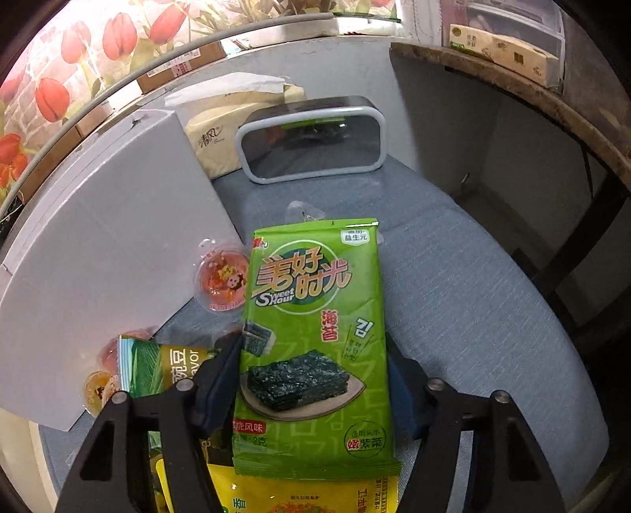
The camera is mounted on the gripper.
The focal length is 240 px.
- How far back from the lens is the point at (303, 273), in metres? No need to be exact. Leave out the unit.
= 0.13
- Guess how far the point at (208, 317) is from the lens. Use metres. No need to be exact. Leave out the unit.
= 0.16
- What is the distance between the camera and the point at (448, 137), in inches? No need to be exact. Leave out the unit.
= 25
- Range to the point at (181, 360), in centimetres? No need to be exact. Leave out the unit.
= 10
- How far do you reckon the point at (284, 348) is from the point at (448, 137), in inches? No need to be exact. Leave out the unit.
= 35
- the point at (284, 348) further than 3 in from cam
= yes
